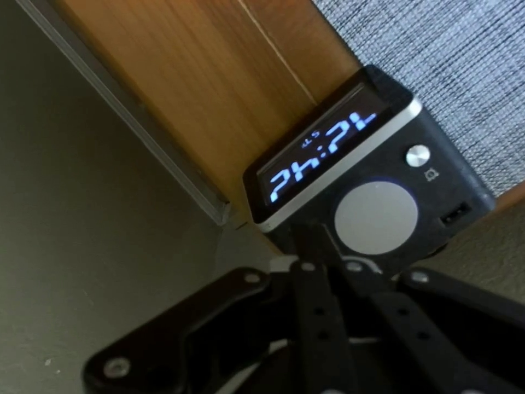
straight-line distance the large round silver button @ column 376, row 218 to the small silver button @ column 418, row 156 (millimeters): 34
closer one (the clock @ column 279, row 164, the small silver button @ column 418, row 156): small silver button
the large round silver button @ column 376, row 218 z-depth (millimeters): 195
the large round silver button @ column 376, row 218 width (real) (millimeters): 39
